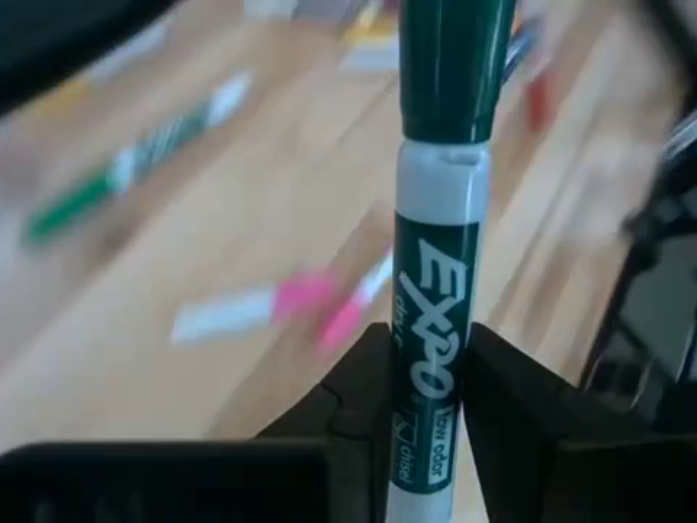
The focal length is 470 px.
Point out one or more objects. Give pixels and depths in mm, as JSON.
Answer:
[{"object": "green marker", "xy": [434, 218], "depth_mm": 77}]

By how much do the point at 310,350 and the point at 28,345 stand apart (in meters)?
0.131

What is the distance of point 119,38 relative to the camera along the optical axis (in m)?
0.250

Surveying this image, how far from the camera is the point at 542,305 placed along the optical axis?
1.207 ft

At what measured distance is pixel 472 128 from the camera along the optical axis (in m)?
0.072

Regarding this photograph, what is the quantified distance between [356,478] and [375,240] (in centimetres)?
26.1

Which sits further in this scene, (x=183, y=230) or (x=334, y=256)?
(x=334, y=256)

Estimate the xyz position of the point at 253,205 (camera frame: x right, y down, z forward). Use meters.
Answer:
(-0.053, -0.031, 0.270)

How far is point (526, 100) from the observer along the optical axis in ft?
1.303

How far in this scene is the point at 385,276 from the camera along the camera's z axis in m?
0.299

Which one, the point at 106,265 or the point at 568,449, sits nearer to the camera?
the point at 568,449

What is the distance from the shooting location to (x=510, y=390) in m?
0.070

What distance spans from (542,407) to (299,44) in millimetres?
290

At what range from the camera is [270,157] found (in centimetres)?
27.9

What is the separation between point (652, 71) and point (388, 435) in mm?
612

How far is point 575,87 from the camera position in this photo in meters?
0.436

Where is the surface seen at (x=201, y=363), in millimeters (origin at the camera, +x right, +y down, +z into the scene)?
(-74, 52, 243)

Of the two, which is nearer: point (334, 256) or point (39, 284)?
point (39, 284)
